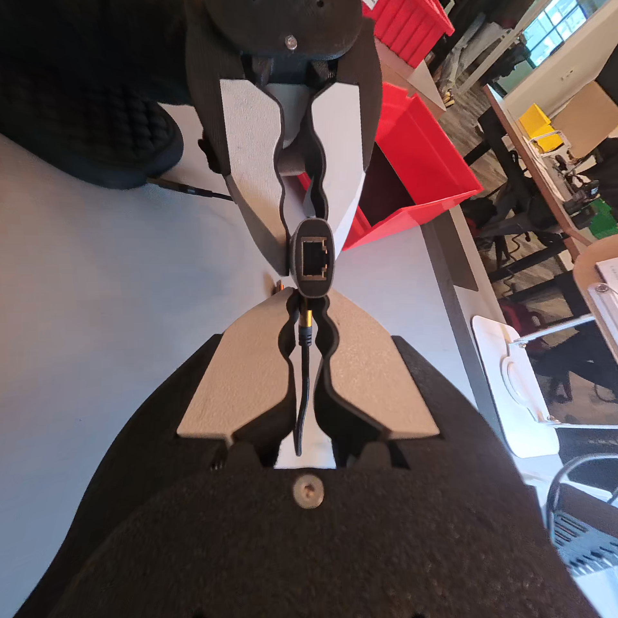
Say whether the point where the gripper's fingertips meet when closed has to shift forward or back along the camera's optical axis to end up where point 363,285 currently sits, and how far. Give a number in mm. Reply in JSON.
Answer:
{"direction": "forward", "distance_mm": 212}

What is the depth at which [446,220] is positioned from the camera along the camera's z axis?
575 millimetres

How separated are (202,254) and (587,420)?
123.58 inches

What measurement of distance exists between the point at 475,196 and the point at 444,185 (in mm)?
3267

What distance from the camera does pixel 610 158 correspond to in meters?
1.577

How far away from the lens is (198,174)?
0.288 m

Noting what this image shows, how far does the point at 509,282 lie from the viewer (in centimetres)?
249.9

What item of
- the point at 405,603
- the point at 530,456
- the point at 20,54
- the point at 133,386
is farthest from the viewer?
the point at 530,456

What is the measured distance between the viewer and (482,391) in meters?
0.400

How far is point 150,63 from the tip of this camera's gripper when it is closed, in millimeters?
225

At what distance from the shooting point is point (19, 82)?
20.8 centimetres

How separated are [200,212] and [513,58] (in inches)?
253.50

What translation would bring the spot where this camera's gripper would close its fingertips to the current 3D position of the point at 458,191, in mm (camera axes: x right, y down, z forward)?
(266, -202, 318)

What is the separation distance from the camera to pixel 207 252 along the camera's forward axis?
258mm

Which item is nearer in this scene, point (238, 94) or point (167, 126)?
point (238, 94)

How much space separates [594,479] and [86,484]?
1.739 metres

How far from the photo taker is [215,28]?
0.373 feet

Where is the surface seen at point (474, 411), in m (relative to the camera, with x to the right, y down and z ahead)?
(0.044, 0.027, 0.068)

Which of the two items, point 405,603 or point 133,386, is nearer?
point 405,603

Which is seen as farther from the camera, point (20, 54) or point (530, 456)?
point (530, 456)

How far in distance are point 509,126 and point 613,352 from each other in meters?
1.869

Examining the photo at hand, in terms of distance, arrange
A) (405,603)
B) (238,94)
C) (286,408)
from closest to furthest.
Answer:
(405,603) < (286,408) < (238,94)

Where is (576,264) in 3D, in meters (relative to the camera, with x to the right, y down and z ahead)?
(0.387, -0.065, 0.375)

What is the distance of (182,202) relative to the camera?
265 mm

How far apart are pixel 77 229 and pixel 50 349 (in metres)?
0.099

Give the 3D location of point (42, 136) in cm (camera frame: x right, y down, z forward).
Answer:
(-21.0, -13.5, 20.4)

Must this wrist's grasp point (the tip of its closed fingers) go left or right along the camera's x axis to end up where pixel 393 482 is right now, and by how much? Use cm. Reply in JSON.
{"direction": "right", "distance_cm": 1.7}
